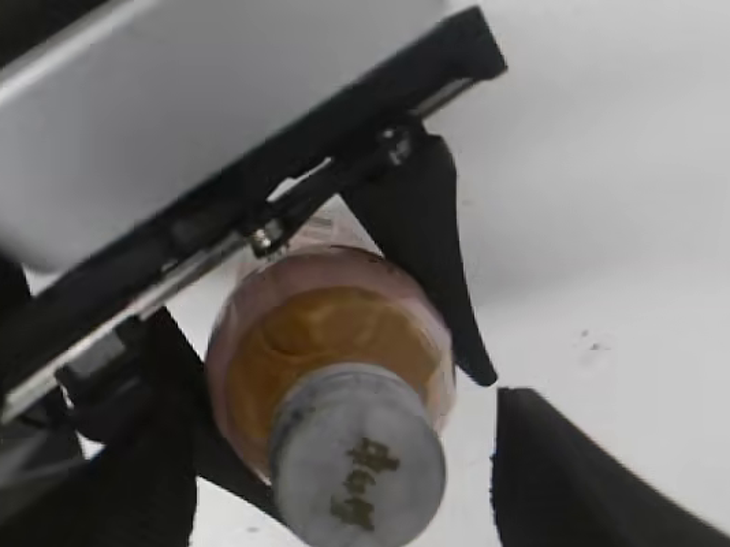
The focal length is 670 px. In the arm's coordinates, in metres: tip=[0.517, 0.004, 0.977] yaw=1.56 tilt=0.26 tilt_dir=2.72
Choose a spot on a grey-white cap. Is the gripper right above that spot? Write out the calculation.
Grey-white cap: at (356, 479)
Spot straight below the gripper: (349, 443)
Offset right in the image ≈ -0.001 m
Offset up in the image ≈ 0.000 m
Image right, in the arm's axes = (cos(yaw), sin(yaw)) = (cos(1.56), sin(1.56)) = (0.011, 1.000)
Image up, in the arm's axes = (-sin(yaw), cos(yaw)) = (-1.000, 0.011)
Move = offset right × image right + offset up × image up = -0.001 × (0.011, 1.000) + 0.000 × (-1.000, 0.011) = (0.000, -0.001) m
Target = tip + move = (0.517, 0.004) + (0.000, -0.001) = (0.517, 0.003) m
Length of the move = √(0.000² + (-0.001)²) = 0.001 m
Lined up (within 0.02 m)? 0.001 < 0.02, so yes
